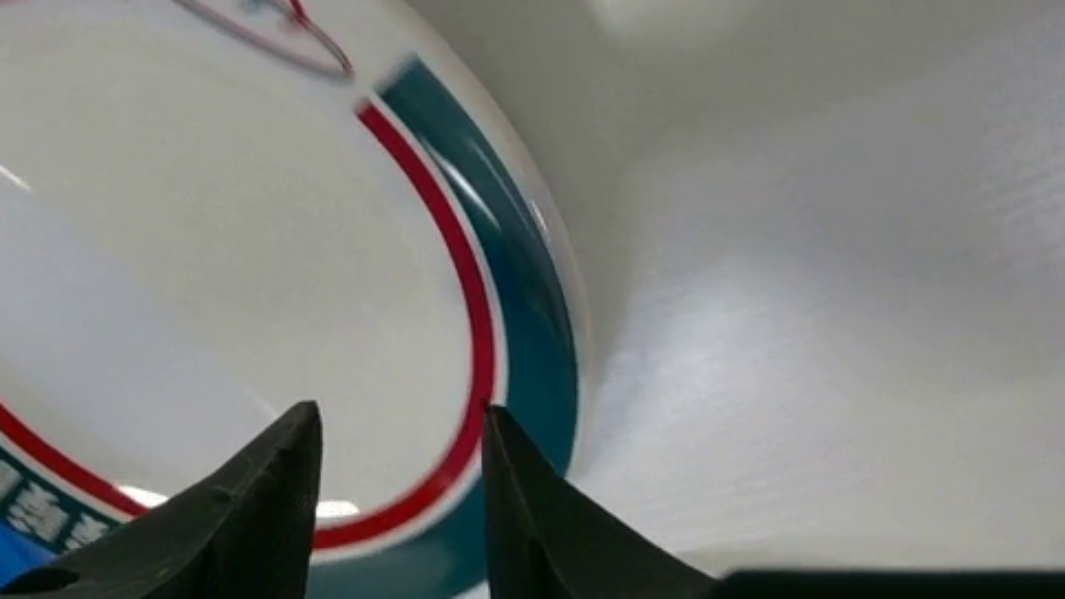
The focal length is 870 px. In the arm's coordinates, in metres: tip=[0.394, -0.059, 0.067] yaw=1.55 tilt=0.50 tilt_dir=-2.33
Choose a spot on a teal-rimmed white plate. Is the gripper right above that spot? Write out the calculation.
Teal-rimmed white plate: at (149, 230)
Spot straight below the gripper: (478, 311)
Error right in the image ≈ -0.078 m
Error up in the image ≈ 0.006 m
Image right, in the arm's axes = (cos(yaw), sin(yaw)) = (cos(1.55), sin(1.55)) = (0.021, 1.000)
Image up, in the arm's axes = (-sin(yaw), cos(yaw)) = (-1.000, 0.021)
Move = error right * image right + error up * image up = -0.078 * (0.021, 1.000) + 0.006 * (-1.000, 0.021) = (-0.008, -0.078) m
Target = tip + move = (0.394, -0.059) + (-0.008, -0.078) = (0.386, -0.137) m
Length of the move = sqrt((-0.008)^2 + (-0.078)^2) = 0.078 m
Lined up (within 0.02 m)? 0.078 >= 0.02, so no
